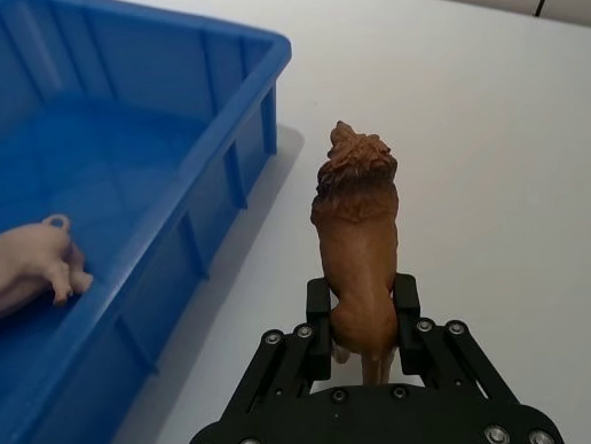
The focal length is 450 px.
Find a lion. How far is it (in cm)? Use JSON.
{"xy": [356, 211], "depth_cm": 16.7}
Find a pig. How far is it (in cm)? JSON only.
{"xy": [24, 267], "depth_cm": 19.1}
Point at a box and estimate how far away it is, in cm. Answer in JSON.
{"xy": [230, 146], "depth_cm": 21.0}
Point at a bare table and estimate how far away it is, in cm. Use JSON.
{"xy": [557, 107], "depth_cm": 34.6}
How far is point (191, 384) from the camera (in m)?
0.188
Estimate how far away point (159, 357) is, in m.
0.192
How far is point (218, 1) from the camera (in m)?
0.419
